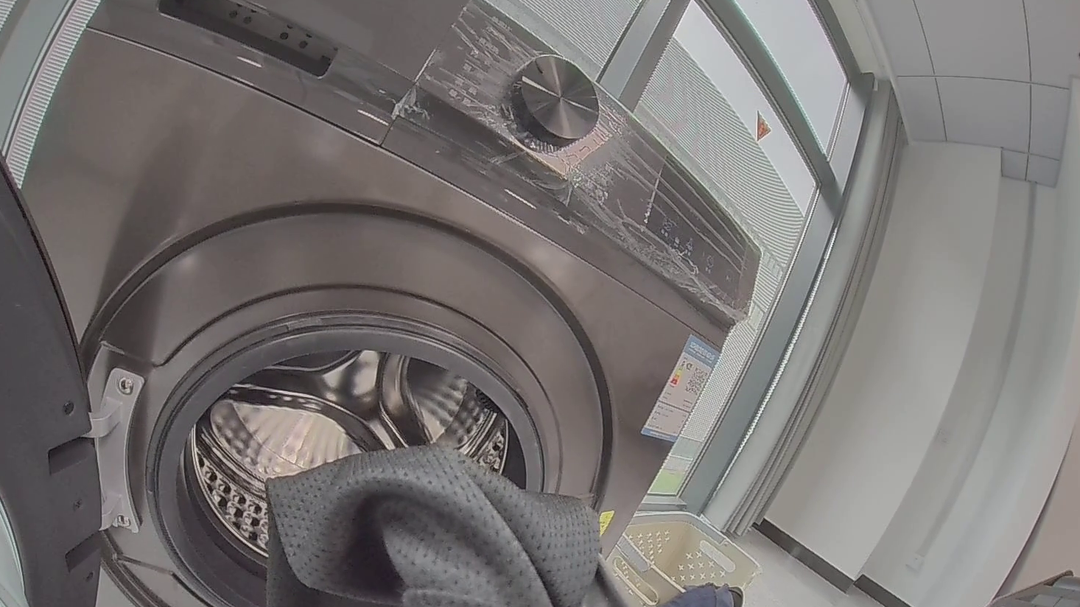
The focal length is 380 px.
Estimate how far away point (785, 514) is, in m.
1.957
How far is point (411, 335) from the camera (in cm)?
24.3
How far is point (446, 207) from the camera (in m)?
0.225
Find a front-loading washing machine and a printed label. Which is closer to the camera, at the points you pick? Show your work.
Front-loading washing machine: pixel (334, 214), depth ≈ 20.1 cm
Printed label: pixel (697, 364), depth ≈ 38.7 cm
Depths: 20.1 < 38.7
Closer to the camera: front-loading washing machine
